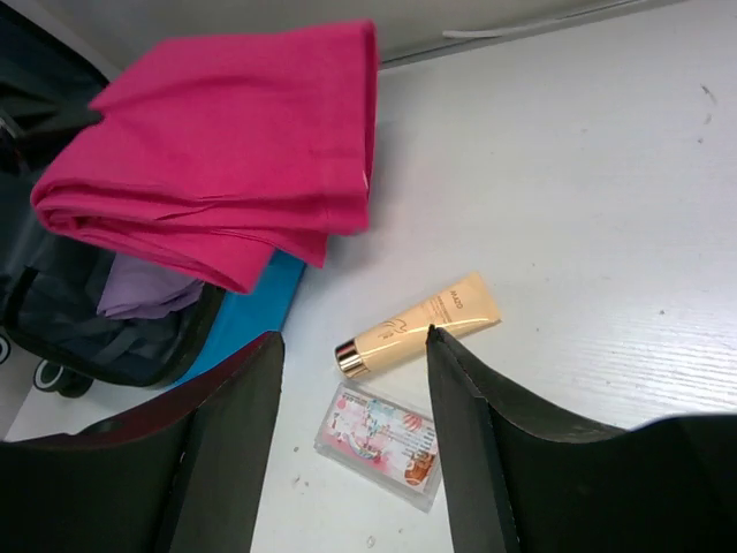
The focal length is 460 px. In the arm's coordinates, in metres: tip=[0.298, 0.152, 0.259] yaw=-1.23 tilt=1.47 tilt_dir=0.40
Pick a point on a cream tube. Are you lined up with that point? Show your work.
Cream tube: at (464, 310)
Spot straight below the gripper: (522, 465)
Offset right in the image ≈ -0.021 m
Offset up in the image ≈ 0.122 m
Image right, in the arm's axes = (cos(yaw), sin(yaw)) = (cos(-1.23), sin(-1.23)) = (0.334, -0.942)
Image up, in the arm's axes = (-sin(yaw), cos(yaw)) = (0.942, 0.334)
Move = offset right · image right + offset up · image up = -0.021 · (0.334, -0.942) + 0.122 · (0.942, 0.334) = (0.108, 0.061) m
New position = tip + move = (0.298, 0.152) + (0.108, 0.061) = (0.406, 0.213) m
Distance to move = √(0.108² + 0.061²) = 0.124 m
Lined up (within 0.02 m)? 0.124 ≥ 0.02, so no
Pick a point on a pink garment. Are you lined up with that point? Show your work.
Pink garment: at (228, 154)
Spot straight below the gripper: (522, 465)
Offset right in the image ≈ -0.182 m
Offset up in the image ≈ 0.259 m
Image right, in the arm's axes = (cos(yaw), sin(yaw)) = (cos(-1.23), sin(-1.23)) = (0.334, -0.942)
Image up, in the arm's axes = (-sin(yaw), cos(yaw)) = (0.942, 0.334)
Move = offset right · image right + offset up · image up = -0.182 · (0.334, -0.942) + 0.259 · (0.942, 0.334) = (0.183, 0.258) m
New position = tip + move = (0.298, 0.152) + (0.183, 0.258) = (0.481, 0.410) m
Distance to move = √(0.183² + 0.258²) = 0.316 m
Lined up (within 0.02 m)? 0.316 ≥ 0.02, so no
